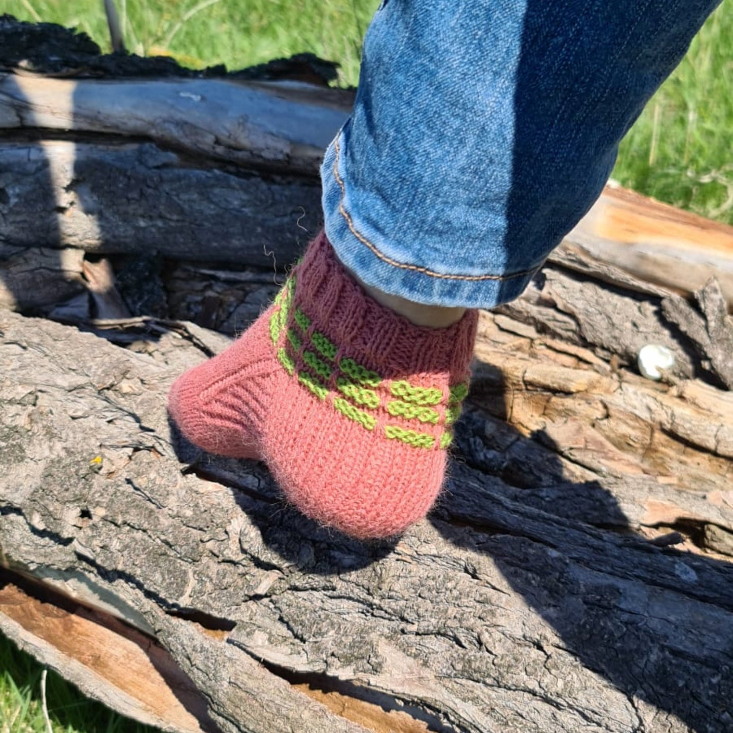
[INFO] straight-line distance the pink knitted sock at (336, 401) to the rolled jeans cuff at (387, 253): 0.123 m.
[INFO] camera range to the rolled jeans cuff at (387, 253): 0.550 m.
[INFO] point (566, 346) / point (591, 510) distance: 0.151 m.
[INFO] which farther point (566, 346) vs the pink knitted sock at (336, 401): Point (566, 346).
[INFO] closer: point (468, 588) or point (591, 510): Point (468, 588).
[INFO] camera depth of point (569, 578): 0.693 m.
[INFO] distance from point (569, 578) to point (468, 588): 0.053 m.
